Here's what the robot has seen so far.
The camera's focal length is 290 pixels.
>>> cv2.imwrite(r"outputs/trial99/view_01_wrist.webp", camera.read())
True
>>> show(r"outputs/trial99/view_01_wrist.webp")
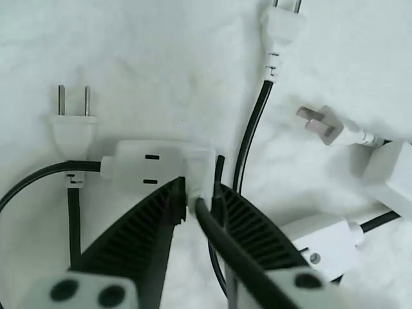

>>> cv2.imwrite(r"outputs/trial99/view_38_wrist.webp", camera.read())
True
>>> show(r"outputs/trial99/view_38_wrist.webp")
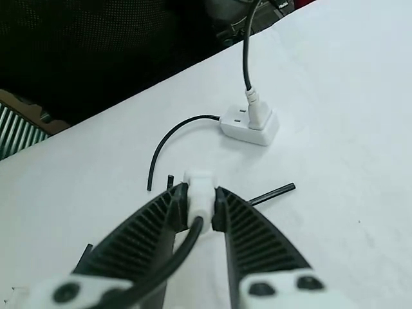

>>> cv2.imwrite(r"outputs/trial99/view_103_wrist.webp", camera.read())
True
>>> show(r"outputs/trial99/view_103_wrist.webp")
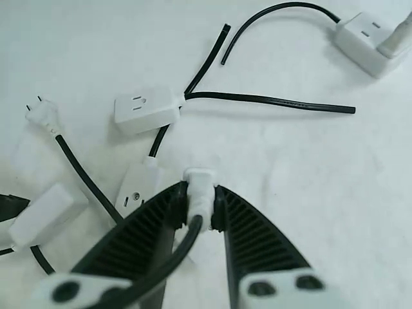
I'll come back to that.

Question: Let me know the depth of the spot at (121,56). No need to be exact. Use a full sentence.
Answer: The image puts the spot at (121,56) at a depth of 28 cm.

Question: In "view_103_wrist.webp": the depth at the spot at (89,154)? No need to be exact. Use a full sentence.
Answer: The camera sees the spot at (89,154) at a depth of 25 cm.

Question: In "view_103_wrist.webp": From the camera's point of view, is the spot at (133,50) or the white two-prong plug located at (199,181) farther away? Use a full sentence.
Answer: Between the white two-prong plug located at (199,181) and the spot at (133,50), the more distant from the lens is the spot at (133,50).

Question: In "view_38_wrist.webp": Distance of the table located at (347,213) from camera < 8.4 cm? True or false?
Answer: false

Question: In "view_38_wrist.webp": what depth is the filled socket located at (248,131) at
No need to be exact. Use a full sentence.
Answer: Looking through the camera, the filled socket located at (248,131) is about 26 cm away.

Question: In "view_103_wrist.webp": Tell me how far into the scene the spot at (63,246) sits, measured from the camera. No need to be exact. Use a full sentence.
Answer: Seen from the camera, the spot at (63,246) lies at a depth of 22 cm.

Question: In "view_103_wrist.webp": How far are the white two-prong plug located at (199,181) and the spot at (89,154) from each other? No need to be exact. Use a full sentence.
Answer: The real-world distance between the white two-prong plug located at (199,181) and the spot at (89,154) is approximately 14 cm.

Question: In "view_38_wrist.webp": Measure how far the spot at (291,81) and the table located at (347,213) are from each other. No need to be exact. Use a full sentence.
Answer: The vector from the spot at (291,81) to the table located at (347,213) has a length of 14 cm.

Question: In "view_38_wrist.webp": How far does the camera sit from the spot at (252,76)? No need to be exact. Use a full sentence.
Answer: Seen from the camera, the spot at (252,76) lies at a depth of 32 cm.

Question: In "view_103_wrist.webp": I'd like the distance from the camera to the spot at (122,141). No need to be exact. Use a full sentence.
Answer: The spot at (122,141) is at a depth of 24 cm.

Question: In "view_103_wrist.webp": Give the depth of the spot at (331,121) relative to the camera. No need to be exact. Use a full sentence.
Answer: The depth of the spot at (331,121) is 22 cm.

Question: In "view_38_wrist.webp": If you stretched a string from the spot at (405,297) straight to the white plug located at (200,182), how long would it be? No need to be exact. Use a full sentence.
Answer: Measured point to point, the spot at (405,297) and the white plug located at (200,182) are 14 cm apart.

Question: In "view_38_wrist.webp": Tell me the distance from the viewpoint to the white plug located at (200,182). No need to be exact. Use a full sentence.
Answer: The depth of the white plug located at (200,182) is 14 cm.

